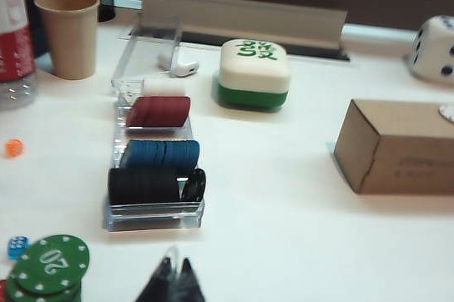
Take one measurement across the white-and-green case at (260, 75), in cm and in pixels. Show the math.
True span ~ 8.2 cm
Edge pixels: (219, 71), (289, 78)
Apparent span = sqrt((289 - 219)**2 + (78 - 71)**2) = 70 px
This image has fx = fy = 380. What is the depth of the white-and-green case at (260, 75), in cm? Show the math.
Depth = focal length * true span / apparent span = 380 * 8.2 / 70 = 44.5 cm
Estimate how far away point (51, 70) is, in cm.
49.5
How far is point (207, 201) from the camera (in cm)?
32.8
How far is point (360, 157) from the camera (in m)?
0.349
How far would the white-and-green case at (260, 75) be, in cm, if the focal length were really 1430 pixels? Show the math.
Depth = focal length * true span / apparent span = 1430 * 8.2 / 70 = 167.5 cm
